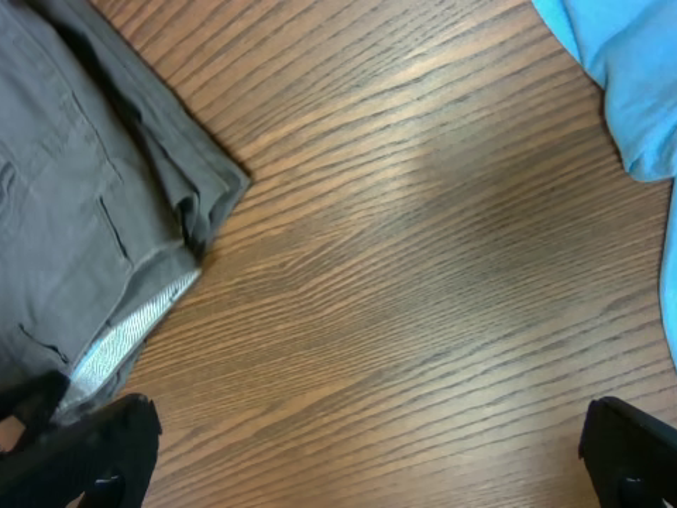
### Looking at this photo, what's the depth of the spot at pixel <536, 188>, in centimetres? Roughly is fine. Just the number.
23

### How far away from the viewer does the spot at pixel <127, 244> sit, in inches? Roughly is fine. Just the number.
13

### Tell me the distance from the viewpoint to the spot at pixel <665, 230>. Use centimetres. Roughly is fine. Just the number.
22

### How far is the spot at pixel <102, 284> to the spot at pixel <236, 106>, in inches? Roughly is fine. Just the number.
7

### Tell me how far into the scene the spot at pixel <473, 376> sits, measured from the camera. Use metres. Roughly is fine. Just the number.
0.28

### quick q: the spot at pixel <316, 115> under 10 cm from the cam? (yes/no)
no

